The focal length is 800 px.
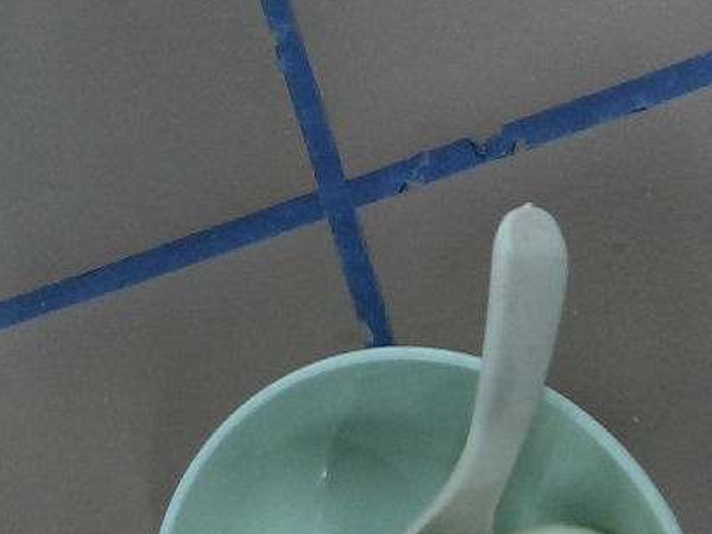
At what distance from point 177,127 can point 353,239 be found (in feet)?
0.249

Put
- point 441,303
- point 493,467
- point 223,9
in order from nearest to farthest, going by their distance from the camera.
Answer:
point 493,467 → point 441,303 → point 223,9

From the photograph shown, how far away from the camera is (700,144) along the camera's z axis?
0.232 metres

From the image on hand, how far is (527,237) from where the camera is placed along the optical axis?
24.4 cm

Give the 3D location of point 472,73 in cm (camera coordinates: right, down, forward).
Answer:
(3.7, -6.2, 25.1)

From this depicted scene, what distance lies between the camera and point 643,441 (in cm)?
23.6

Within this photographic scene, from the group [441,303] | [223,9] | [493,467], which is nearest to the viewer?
[493,467]

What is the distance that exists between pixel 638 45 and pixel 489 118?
50 millimetres

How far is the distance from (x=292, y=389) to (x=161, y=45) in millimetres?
140

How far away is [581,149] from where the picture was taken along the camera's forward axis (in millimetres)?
241

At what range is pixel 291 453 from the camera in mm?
237

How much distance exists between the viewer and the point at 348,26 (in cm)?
26.3

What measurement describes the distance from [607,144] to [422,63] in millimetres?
64

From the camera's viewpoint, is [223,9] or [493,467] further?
[223,9]

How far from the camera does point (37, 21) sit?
0.970 ft

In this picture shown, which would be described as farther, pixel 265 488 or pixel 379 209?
pixel 379 209

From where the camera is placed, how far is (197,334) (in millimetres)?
275

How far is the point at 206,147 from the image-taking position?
27.6 cm

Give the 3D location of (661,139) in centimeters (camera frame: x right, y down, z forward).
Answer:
(9.2, -3.8, 23.5)

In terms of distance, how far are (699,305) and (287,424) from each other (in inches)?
4.86

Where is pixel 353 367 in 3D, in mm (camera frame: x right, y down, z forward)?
(-1, 26, 212)

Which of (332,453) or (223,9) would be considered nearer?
(332,453)

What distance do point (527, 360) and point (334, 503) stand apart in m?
0.074
